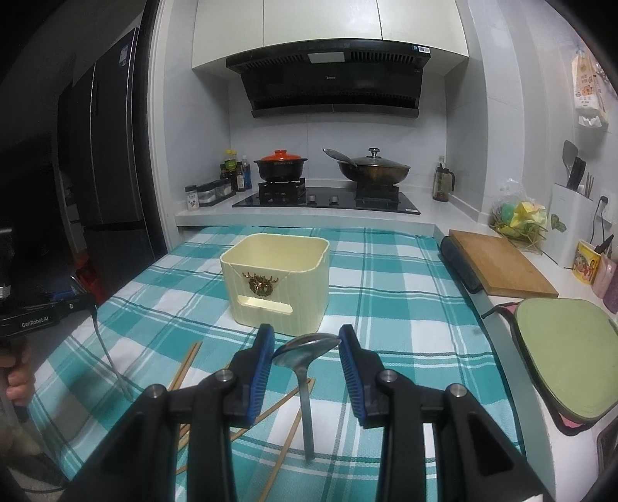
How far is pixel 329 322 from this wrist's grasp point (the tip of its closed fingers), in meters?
0.28

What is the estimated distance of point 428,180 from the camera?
112.6 cm

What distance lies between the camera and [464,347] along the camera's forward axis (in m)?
0.32

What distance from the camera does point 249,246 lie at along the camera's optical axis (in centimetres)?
43.9

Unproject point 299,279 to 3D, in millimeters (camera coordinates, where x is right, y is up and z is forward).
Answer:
(-7, -16, 322)

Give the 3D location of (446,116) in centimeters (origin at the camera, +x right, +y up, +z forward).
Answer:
(76.3, 81.4, 91.9)

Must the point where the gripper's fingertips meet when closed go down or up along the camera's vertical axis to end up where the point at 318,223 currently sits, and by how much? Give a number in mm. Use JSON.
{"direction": "up", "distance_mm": 184}

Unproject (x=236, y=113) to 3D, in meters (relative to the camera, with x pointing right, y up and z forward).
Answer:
(-0.413, 0.921, 1.166)

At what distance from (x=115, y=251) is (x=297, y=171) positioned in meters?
1.12

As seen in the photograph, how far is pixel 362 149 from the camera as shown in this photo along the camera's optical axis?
114.1cm

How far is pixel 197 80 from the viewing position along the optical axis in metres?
0.82

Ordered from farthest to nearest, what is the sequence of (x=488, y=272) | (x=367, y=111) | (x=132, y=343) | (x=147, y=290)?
1. (x=367, y=111)
2. (x=147, y=290)
3. (x=488, y=272)
4. (x=132, y=343)

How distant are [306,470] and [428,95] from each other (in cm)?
150.0

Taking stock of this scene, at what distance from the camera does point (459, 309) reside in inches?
15.94

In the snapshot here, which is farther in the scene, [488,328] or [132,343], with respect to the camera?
[132,343]

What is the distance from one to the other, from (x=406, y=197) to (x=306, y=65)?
790 millimetres

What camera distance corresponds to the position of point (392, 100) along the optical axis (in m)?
0.90

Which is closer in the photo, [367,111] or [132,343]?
[132,343]

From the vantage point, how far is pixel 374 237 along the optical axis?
72.4 centimetres

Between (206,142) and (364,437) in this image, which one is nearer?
(364,437)

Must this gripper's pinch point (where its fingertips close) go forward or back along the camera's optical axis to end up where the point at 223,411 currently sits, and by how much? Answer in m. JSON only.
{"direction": "back", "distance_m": 0.071}

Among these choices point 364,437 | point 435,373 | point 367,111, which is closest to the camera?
point 364,437

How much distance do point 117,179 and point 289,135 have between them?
3.111 ft

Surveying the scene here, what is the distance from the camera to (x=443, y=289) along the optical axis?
18.54 inches

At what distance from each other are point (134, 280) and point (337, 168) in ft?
3.65

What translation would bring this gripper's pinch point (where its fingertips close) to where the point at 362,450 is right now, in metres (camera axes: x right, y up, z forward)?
(0.063, -0.168, 0.073)

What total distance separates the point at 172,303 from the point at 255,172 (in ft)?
3.56
